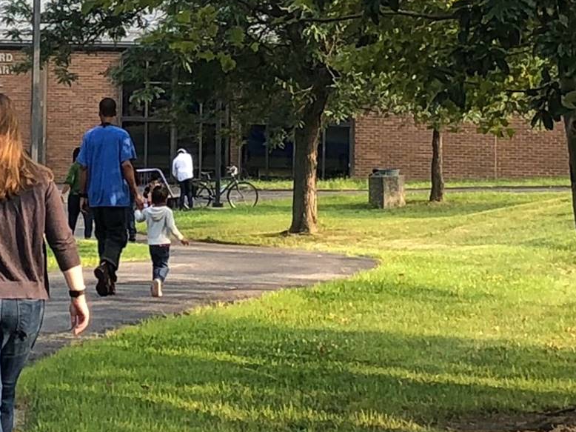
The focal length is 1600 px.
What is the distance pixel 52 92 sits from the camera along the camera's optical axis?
44244mm

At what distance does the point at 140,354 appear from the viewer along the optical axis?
1124cm

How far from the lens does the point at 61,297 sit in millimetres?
15349

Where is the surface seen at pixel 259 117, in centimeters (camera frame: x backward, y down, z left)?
(-3011, -186, 54)

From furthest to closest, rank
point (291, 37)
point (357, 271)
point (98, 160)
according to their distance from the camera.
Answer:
point (291, 37) → point (357, 271) → point (98, 160)

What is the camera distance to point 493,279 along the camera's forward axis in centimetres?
1904

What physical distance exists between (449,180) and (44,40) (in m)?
17.7

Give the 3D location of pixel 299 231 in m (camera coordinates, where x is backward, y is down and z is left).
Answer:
(-28.20, 0.27, -0.20)

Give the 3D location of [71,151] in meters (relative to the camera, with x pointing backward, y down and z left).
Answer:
(-44.72, -1.81, 6.10)

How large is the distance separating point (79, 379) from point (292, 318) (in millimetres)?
4531

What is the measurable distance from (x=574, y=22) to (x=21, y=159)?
2.27 meters

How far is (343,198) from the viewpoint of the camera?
40081 millimetres

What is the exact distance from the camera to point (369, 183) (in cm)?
3794

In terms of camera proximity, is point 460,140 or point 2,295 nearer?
point 2,295

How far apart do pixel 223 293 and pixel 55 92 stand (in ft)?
93.7

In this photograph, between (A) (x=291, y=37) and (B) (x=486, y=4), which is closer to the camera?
(B) (x=486, y=4)

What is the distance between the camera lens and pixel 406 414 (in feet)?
31.0

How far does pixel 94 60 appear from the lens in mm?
44576

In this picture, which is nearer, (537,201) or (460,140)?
(537,201)

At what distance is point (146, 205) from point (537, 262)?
7.71 meters

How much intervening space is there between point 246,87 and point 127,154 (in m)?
15.0

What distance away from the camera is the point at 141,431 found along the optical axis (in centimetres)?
821

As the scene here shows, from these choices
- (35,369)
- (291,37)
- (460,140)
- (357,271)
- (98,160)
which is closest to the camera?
(35,369)
